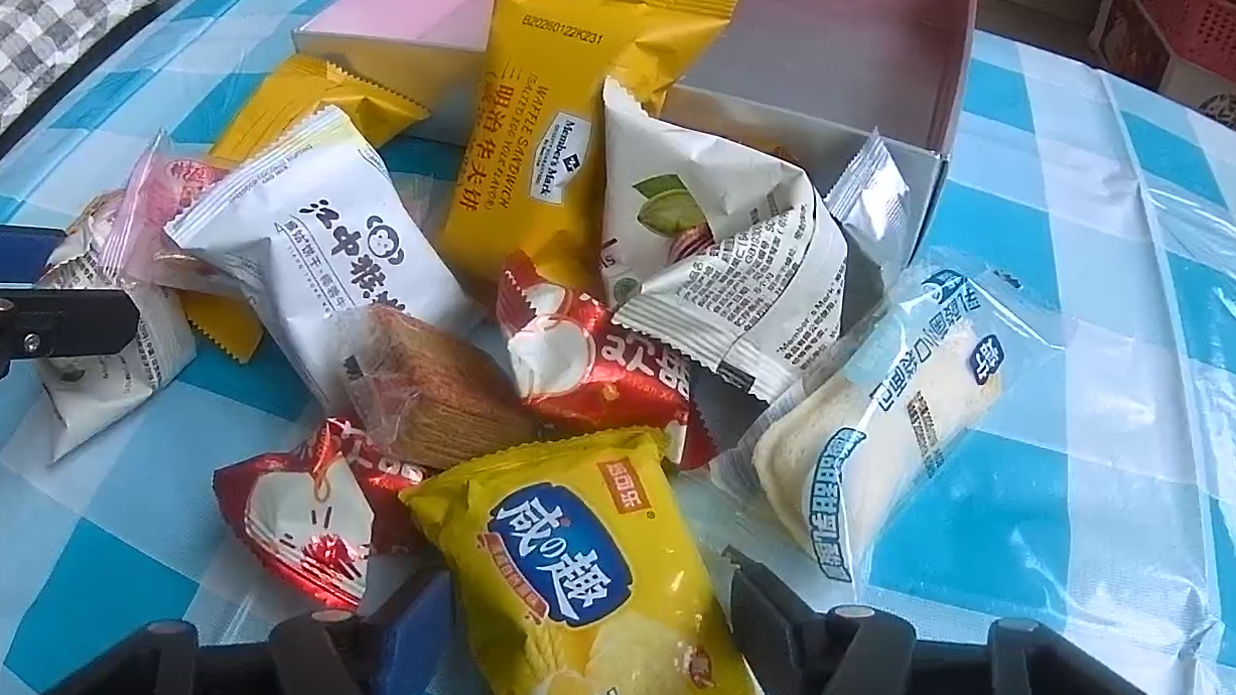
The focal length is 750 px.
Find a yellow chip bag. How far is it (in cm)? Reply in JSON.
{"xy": [599, 642], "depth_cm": 13.9}
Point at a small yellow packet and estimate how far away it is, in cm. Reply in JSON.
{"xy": [303, 82], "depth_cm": 24.0}
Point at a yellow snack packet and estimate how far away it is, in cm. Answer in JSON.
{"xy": [566, 27], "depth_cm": 18.2}
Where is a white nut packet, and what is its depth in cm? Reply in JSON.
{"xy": [314, 232], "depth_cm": 18.4}
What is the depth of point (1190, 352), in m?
0.201
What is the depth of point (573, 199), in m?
0.191
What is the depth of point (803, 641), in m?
0.096
